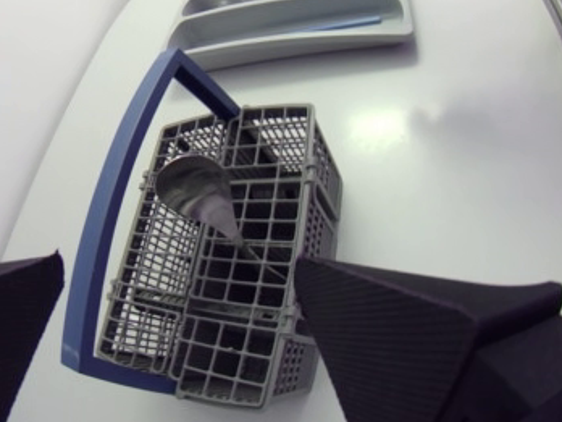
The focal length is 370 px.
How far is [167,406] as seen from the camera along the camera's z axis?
336mm

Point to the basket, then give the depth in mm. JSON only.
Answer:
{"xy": [231, 317], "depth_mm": 233}

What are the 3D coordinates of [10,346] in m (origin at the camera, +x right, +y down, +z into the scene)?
(-0.057, 0.033, 0.062)

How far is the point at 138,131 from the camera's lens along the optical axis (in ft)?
0.600

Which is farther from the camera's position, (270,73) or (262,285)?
(270,73)

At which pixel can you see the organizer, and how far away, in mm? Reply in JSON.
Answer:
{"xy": [323, 37], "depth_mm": 400}

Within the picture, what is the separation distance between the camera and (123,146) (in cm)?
18.0

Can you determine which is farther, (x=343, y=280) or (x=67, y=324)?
(x=67, y=324)

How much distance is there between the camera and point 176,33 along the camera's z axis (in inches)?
19.67

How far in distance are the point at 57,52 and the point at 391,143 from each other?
70.0 cm

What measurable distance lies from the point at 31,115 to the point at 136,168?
33.1 cm

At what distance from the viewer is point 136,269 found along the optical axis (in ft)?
0.869

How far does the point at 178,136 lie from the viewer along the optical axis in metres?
0.309

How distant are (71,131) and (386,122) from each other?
1.841ft

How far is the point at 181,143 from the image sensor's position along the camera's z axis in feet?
1.008

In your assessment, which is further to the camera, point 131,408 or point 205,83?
point 131,408

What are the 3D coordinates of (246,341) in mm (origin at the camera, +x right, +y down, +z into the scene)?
(-18, 83, 221)

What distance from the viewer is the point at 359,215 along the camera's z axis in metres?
0.353

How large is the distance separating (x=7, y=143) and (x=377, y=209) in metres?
0.654
